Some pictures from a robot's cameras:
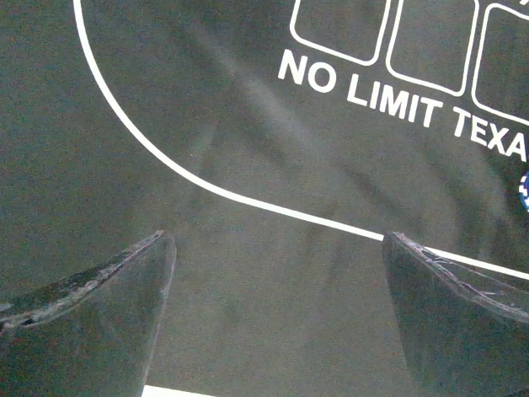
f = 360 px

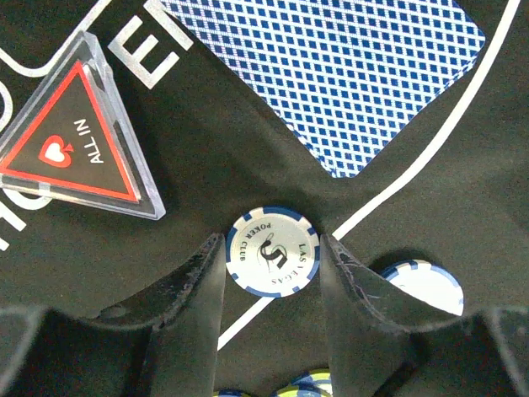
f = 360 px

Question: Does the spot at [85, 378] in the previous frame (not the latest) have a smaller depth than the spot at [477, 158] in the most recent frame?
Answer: yes

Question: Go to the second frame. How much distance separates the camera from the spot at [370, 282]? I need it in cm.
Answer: around 9.2 cm

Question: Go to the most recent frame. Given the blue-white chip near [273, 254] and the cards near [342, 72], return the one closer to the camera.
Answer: the cards

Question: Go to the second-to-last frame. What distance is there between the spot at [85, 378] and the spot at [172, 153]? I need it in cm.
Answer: around 17.4 cm

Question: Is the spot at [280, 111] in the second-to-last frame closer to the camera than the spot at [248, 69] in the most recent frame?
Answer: no

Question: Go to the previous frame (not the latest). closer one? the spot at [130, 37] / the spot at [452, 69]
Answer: the spot at [130, 37]

